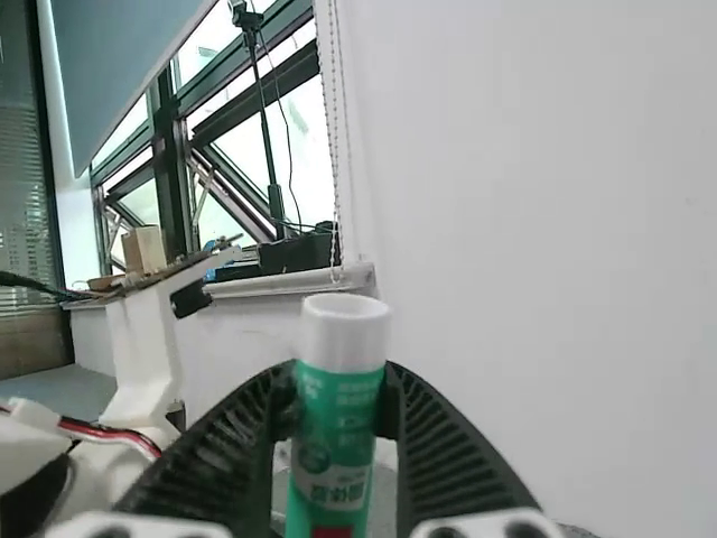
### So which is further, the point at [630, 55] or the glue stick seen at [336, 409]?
point at [630, 55]

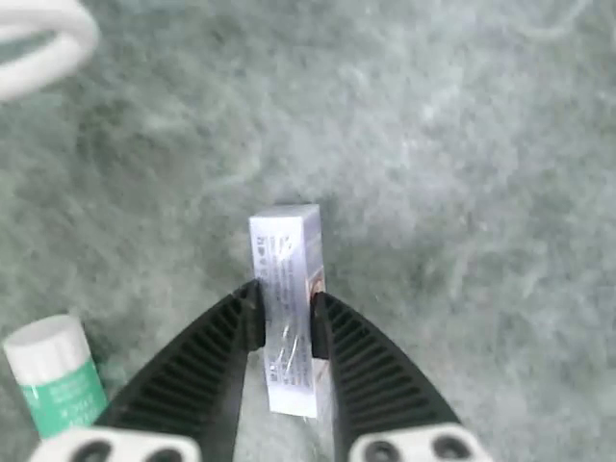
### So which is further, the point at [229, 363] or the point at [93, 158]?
point at [93, 158]

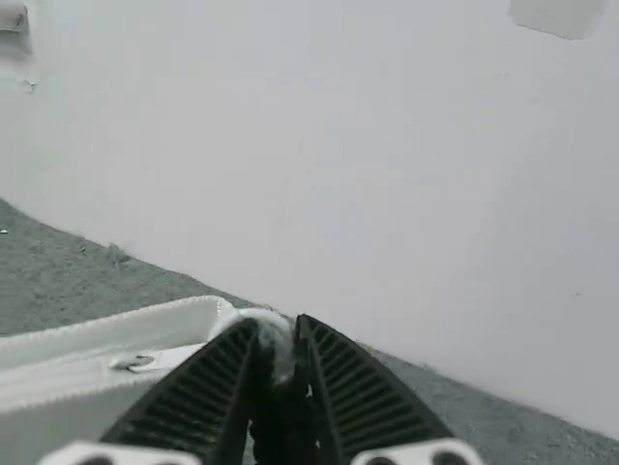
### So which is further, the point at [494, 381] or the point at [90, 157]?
point at [90, 157]

